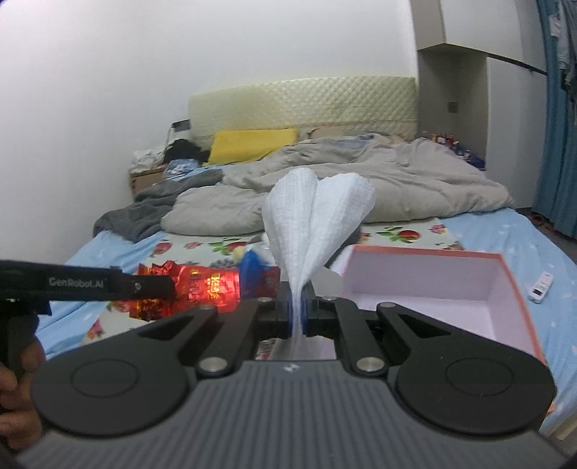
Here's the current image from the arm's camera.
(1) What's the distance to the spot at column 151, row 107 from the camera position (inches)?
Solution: approx. 76.4 inches
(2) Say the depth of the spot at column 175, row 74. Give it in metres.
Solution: approx. 1.852 metres
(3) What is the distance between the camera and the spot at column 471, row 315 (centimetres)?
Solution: approx. 41.7 centimetres
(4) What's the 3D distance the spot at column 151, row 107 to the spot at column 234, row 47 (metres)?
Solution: approx. 0.882 metres
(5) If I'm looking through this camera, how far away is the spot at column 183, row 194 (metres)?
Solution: approx. 1.062 metres
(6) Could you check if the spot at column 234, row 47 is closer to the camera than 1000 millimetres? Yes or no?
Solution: no
